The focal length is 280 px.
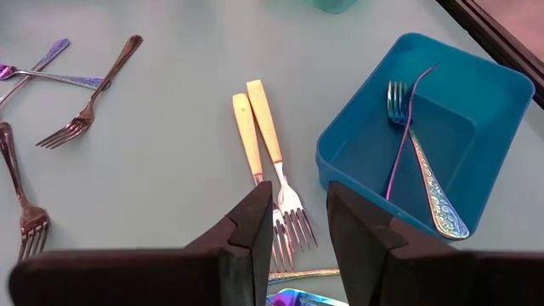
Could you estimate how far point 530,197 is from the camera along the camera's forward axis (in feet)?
0.85

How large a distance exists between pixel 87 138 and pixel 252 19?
27.8 centimetres

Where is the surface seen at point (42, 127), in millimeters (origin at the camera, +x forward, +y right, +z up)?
(329, -273, 29)

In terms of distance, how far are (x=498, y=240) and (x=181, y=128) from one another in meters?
0.33

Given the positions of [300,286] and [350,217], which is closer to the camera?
[350,217]

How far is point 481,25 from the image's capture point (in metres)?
0.35

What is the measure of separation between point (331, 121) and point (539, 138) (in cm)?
21.9

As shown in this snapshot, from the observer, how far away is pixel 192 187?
28.2cm

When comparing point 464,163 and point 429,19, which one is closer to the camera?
point 464,163

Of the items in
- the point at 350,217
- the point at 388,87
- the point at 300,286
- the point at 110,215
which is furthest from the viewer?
the point at 388,87

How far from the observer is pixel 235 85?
349mm

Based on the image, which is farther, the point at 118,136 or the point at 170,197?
the point at 118,136

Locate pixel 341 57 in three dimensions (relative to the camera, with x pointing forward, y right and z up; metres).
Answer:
(0.364, 0.095, 0.125)

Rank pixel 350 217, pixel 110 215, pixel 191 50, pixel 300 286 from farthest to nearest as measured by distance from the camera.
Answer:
pixel 191 50
pixel 110 215
pixel 300 286
pixel 350 217

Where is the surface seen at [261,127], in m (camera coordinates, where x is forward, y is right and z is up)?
(0.303, -0.009, 0.026)

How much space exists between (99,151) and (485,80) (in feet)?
1.36

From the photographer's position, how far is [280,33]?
0.39 metres

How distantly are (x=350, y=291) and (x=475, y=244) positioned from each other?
22.9cm

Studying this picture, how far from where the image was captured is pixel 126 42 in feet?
1.32

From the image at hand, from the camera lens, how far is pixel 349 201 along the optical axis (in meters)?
0.09

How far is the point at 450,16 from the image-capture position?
39.2cm

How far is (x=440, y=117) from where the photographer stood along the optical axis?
1.013ft

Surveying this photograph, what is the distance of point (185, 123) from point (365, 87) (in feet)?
0.66
